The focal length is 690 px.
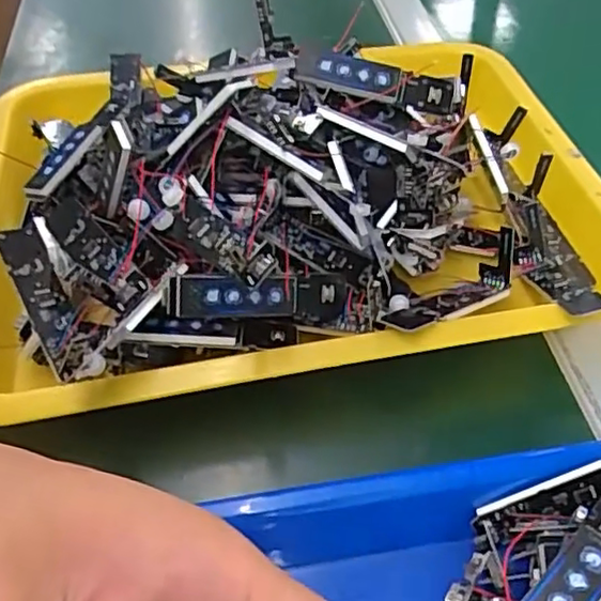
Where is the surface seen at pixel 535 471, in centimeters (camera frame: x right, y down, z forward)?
(8.7, 6.3, 24.9)

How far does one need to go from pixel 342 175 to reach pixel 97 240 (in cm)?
11.3

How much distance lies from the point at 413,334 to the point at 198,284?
9.2 centimetres

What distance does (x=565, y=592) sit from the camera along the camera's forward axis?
19.9cm

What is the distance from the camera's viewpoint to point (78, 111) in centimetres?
43.7

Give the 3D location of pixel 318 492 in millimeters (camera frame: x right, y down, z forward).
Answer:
(7, 68, 247)

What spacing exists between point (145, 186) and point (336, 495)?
0.525 feet

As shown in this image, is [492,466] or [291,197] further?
[291,197]

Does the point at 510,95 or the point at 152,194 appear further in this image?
the point at 510,95

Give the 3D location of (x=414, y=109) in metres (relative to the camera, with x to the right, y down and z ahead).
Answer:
(0.055, -0.092, 0.326)

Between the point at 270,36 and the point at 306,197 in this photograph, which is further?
the point at 306,197

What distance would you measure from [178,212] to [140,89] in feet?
0.54

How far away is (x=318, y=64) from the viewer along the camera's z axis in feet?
1.04

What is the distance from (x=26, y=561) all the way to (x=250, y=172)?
0.26 metres

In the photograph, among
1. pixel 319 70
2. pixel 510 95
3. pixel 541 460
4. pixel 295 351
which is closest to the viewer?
pixel 541 460

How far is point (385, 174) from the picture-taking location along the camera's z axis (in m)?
0.34

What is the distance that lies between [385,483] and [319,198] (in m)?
0.14

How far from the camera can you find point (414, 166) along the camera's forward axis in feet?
1.04

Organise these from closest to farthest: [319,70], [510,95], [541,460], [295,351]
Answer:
1. [541,460]
2. [295,351]
3. [319,70]
4. [510,95]

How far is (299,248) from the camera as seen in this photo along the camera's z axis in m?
0.32

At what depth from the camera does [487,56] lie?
0.45m

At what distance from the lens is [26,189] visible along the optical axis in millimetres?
366

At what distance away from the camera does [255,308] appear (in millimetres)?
296
